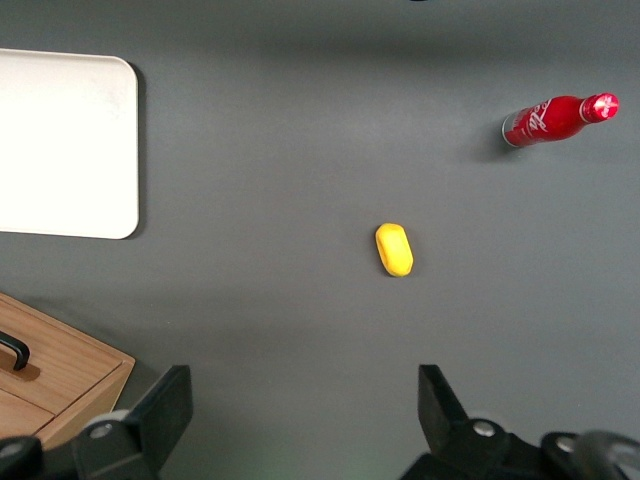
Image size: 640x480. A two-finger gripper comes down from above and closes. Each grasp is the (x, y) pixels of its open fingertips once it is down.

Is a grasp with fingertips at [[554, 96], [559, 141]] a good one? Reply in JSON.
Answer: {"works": false, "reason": "misses"}

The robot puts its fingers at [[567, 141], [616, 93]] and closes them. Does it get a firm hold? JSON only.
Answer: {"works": true}

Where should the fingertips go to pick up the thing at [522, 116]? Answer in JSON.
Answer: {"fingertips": [[575, 90], [582, 135]]}

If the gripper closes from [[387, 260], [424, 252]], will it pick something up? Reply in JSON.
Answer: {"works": false, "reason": "finger_hits_object"}

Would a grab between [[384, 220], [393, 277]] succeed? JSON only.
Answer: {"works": true}

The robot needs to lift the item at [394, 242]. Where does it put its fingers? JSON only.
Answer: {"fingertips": [[372, 255], [412, 242]]}

